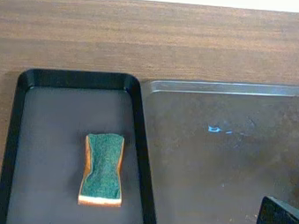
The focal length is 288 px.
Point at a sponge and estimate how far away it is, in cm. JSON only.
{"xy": [102, 169], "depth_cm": 37.6}
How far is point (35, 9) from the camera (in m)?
0.58
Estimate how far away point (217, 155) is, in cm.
44.7
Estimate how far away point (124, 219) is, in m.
0.37
